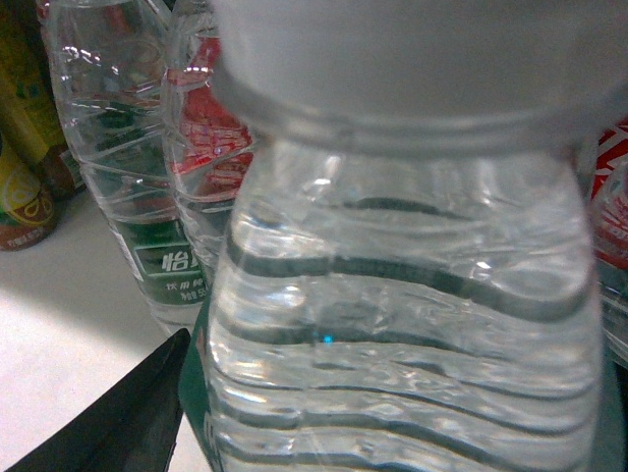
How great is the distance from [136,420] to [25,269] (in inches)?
12.64

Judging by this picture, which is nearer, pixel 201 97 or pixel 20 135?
pixel 201 97

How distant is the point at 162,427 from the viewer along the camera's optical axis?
81mm

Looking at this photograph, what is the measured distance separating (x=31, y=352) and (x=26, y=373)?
0.054 feet

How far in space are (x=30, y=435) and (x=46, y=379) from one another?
0.035m

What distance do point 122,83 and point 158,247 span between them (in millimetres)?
70

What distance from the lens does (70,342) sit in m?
0.272

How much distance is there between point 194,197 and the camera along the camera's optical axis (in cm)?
13.5

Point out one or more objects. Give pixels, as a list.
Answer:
- bottle (405, 320)

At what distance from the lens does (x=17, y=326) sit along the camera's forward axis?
0.285 meters

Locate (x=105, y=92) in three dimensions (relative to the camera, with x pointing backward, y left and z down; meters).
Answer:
(-0.149, 0.075, -0.052)

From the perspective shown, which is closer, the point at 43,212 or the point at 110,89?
the point at 110,89

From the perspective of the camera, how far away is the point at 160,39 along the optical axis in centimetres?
14.5

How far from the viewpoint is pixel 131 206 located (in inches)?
6.83

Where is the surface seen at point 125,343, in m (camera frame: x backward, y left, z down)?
(-0.269, 0.125, 0.071)

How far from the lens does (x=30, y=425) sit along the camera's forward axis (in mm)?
232

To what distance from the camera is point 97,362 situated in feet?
0.851
